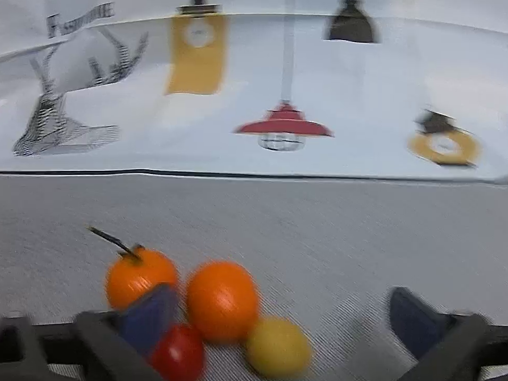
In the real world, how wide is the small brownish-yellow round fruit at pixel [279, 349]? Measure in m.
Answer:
~0.027 m
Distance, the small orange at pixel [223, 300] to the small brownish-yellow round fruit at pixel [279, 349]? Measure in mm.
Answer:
~31 mm
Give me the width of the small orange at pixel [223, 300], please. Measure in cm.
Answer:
~3.2 cm
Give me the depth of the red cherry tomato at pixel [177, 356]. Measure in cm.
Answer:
~14.8 cm
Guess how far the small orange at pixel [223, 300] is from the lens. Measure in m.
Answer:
~0.160 m
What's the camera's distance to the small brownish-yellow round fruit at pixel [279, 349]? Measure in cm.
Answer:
~15.1 cm
